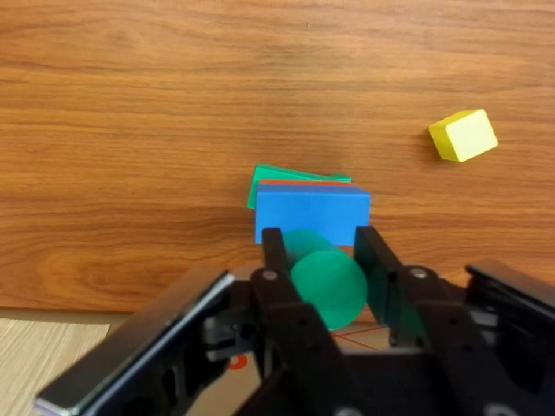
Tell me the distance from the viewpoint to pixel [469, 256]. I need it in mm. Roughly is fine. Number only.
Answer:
356
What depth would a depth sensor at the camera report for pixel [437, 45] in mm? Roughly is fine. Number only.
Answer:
326
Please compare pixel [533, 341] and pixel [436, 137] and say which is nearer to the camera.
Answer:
pixel [533, 341]
